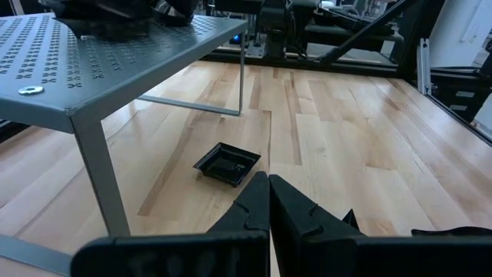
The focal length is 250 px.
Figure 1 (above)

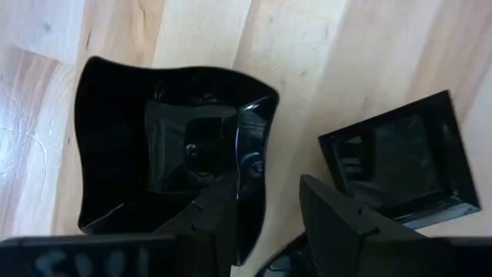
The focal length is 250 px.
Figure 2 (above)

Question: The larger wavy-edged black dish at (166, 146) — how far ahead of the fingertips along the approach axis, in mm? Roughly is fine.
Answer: 21 mm

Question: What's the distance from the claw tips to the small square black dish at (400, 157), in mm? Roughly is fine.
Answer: 71 mm

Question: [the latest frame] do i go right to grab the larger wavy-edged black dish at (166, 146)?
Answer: no

